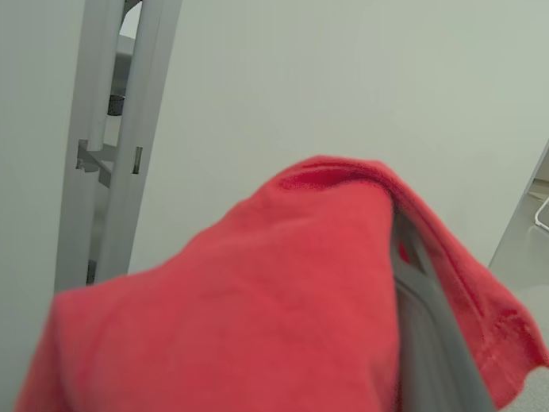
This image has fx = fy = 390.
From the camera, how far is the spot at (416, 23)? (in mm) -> Depth: 590 millimetres.
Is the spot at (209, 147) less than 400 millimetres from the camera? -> no
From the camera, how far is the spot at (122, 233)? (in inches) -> Roughly 22.2 inches.
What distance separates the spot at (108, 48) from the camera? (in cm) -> Depth: 45.8 centimetres.
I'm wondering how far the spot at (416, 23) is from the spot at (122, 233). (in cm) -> Around 54.2 centimetres, point to point.
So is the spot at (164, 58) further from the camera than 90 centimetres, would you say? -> no
